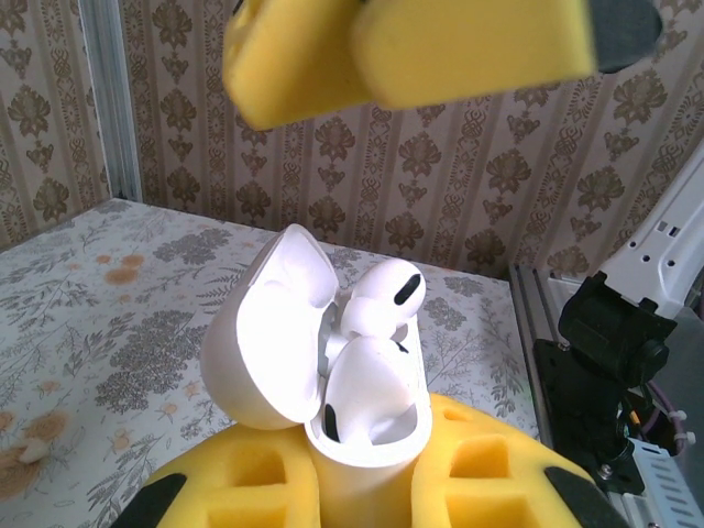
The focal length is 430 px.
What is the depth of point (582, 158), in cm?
63.9
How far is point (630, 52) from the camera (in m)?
0.084
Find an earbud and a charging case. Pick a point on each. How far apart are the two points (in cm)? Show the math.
Earbud: at (372, 384), depth: about 8.0 cm
Charging case: at (275, 341), depth: about 7.7 cm
Offset in the image plane: about 1.9 cm
Depth offset = 8.0 - 7.7 = 0.3 cm
Distance = sqrt(offset in the image plane^2 + depth offset^2) = sqrt(1.9^2 + 0.3^2) = 1.9 cm
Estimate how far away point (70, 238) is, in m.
0.632
